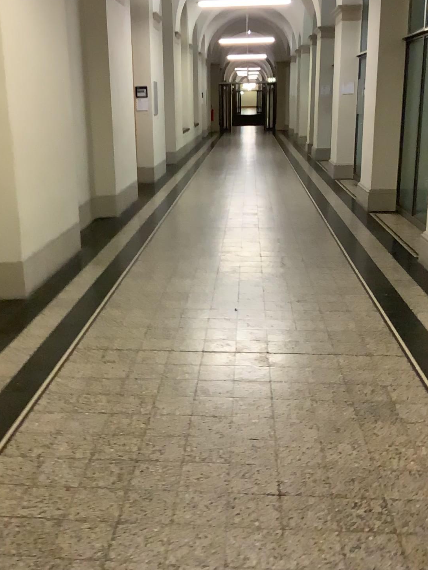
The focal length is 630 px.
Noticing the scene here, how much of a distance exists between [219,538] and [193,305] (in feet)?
8.23

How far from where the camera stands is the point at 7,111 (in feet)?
14.9

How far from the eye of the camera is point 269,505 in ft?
8.02

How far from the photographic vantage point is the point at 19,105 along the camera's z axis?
4.68 metres

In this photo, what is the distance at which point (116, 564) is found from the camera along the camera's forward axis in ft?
7.01

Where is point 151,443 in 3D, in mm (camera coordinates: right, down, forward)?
(-278, 712, 2851)

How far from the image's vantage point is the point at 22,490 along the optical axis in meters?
2.51

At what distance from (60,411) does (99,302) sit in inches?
64.8

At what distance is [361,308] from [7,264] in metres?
2.69

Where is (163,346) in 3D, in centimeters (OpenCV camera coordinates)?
(-31, 38, 394)

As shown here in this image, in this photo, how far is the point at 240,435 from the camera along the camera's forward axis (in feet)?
9.63

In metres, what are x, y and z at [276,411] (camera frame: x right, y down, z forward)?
(0.30, 0.62, 3.15)

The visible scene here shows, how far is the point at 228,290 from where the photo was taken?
4976 mm

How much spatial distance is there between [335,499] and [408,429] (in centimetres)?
68

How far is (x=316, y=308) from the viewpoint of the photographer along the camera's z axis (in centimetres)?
460

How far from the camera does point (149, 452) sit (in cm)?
278
